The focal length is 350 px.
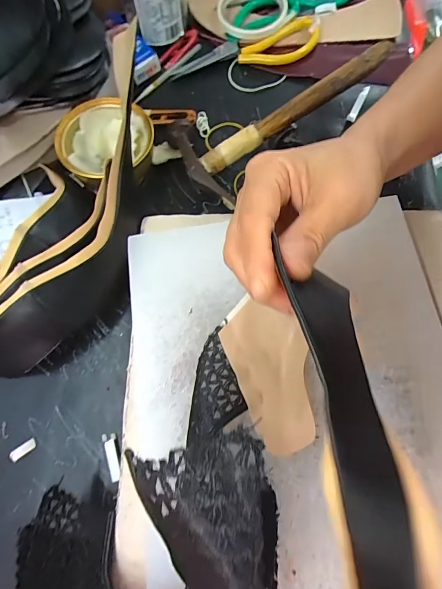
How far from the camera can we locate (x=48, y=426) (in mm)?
330

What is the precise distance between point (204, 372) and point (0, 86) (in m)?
0.326

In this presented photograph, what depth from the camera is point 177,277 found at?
1.032 ft

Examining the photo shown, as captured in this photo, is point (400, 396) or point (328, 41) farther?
point (328, 41)

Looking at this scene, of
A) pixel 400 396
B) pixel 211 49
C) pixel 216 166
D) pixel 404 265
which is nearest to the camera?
pixel 400 396

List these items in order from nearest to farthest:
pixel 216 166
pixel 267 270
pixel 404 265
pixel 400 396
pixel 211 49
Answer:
pixel 267 270
pixel 400 396
pixel 404 265
pixel 216 166
pixel 211 49

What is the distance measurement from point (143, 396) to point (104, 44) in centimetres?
37.3

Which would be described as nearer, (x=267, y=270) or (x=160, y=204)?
(x=267, y=270)

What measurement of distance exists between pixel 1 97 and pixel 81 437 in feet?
1.090

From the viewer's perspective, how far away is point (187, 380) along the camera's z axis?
0.290 m

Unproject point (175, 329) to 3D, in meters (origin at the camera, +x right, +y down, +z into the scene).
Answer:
(-0.039, 0.030, 0.303)

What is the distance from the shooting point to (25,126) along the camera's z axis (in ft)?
1.242

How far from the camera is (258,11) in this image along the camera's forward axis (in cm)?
47.7

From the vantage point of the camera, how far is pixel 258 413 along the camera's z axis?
0.810ft

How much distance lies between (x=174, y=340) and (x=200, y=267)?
0.225ft

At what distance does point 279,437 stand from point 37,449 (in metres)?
0.230

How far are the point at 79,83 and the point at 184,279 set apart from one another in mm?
253

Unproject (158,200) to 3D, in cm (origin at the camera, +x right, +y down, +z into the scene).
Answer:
(-7.0, -10.6, 39.5)

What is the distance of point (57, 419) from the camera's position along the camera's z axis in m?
0.331

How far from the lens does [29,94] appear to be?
0.358m

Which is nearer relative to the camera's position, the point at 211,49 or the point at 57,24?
the point at 57,24

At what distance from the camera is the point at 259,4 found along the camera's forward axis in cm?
47.3

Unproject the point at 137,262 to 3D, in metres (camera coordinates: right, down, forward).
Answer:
(-0.077, -0.029, 0.326)
